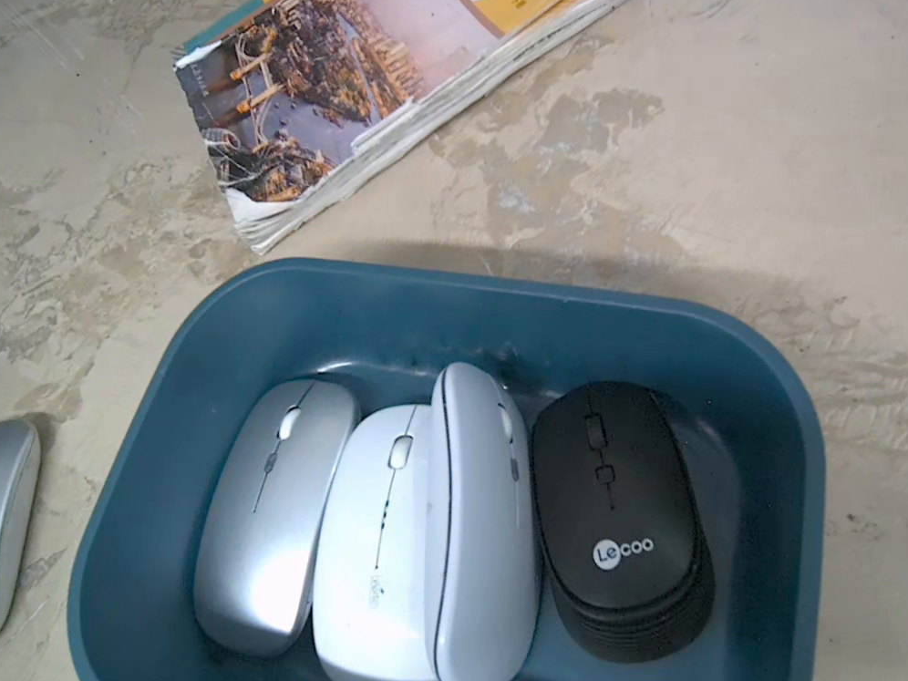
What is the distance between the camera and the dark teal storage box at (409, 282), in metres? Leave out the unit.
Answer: 0.24
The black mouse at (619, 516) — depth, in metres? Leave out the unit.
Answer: 0.22
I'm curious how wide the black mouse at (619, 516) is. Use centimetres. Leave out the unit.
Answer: 6
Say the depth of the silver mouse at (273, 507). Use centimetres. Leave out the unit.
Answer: 26
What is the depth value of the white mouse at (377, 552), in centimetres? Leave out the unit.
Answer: 23
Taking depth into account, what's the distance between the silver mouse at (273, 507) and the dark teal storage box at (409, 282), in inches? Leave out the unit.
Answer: 4
